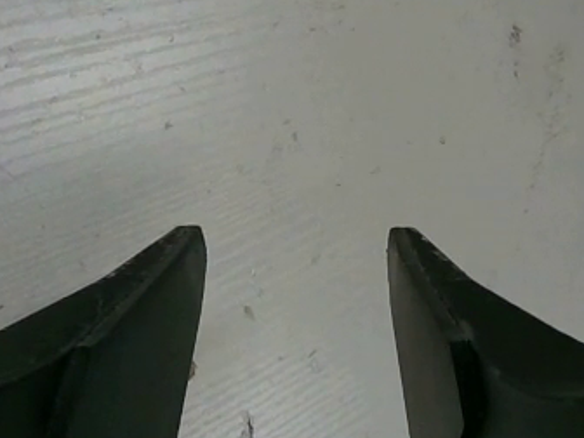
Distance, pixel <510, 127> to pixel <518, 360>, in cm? 22.4 cm
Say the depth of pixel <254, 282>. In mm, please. 209 mm
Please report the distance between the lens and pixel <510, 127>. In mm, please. 282 mm
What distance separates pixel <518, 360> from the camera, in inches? 3.0 in
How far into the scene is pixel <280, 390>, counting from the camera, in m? 0.211 m
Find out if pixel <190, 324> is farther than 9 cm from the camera yes
